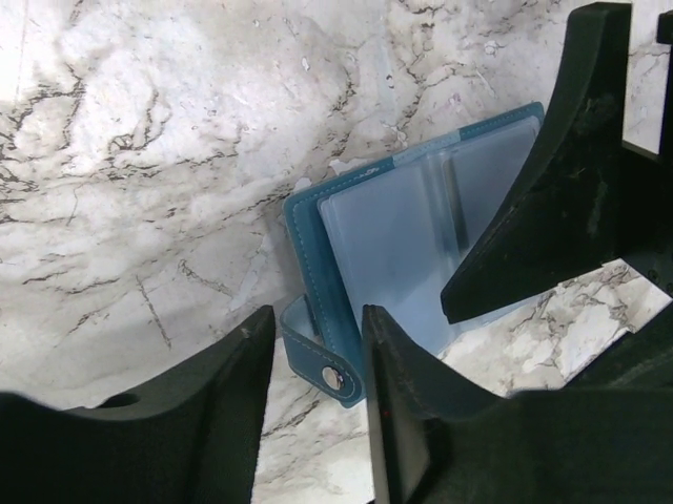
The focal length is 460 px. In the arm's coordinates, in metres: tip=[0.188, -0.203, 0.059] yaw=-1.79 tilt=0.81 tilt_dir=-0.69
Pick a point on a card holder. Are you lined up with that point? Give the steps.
Card holder: pixel (387, 223)
Going straight down, the gripper lands at: (270, 282)
Gap right in the image ≈ 0.046 m
Gap up in the image ≈ 0.025 m
Image right, in the arm's axes = (cos(yaw), sin(yaw)) = (cos(-1.79), sin(-1.79)) = (-0.217, -0.976)
Image up, in the arm's axes = (-sin(yaw), cos(yaw)) = (0.976, -0.217)
Move = gap right × image right + gap up × image up = 0.046 × (-0.217, -0.976) + 0.025 × (0.976, -0.217) = (0.014, -0.050) m
New position = tip + move = (0.188, -0.203) + (0.014, -0.050) = (0.202, -0.253) m
Length of the move = √(0.014² + (-0.050)²) = 0.052 m
Lined up (within 0.02 m)? 0.052 ≥ 0.02, so no
